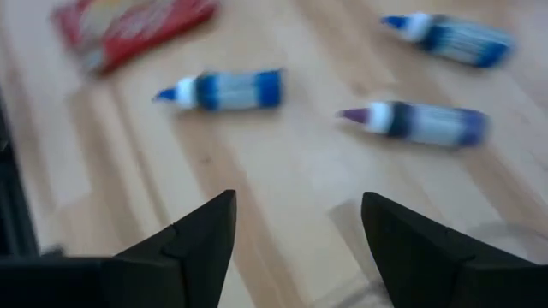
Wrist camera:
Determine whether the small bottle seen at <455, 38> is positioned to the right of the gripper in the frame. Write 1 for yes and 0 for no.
1

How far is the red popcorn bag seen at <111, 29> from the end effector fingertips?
Around 29.7 cm

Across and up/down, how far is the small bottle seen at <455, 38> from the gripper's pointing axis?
Right: 16.6 cm, then up: 6.9 cm

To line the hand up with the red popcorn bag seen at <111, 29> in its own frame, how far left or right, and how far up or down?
Left: 18.2 cm, then up: 7.9 cm

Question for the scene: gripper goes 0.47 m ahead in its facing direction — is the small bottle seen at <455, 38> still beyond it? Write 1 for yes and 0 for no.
0

